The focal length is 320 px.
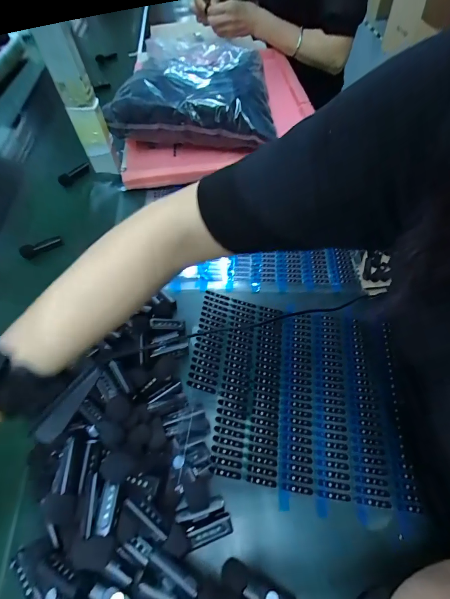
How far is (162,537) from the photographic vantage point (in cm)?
25.4

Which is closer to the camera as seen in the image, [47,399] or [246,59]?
[47,399]

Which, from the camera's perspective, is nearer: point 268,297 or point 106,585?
point 106,585

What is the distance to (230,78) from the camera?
531mm

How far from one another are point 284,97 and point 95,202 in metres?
0.55

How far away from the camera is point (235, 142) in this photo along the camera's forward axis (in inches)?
22.02

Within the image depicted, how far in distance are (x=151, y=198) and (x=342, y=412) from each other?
1.563 feet

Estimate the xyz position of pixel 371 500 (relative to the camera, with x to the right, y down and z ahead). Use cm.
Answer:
(13.8, 18.9, 29.8)

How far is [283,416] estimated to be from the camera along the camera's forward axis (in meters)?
0.34

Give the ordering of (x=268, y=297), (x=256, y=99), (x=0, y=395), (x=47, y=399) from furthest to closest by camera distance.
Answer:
(x=256, y=99) > (x=268, y=297) > (x=47, y=399) > (x=0, y=395)

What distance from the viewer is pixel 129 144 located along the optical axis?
0.61m

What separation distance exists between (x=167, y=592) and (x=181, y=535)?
36 mm

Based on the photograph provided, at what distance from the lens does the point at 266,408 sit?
337mm

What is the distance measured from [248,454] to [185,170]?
449 mm

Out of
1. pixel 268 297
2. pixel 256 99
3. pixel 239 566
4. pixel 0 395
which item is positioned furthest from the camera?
pixel 256 99

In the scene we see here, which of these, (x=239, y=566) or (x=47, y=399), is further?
(x=239, y=566)

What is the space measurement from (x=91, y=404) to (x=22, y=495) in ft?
0.34

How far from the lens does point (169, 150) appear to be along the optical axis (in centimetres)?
60.5

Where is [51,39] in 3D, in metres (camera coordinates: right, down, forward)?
(-0.241, -0.362, 0.439)

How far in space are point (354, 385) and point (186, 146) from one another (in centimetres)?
49.1

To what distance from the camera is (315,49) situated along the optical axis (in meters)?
0.76

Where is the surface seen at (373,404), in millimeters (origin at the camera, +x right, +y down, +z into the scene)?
(162, 115, 346)

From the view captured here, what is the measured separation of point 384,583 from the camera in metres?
0.28
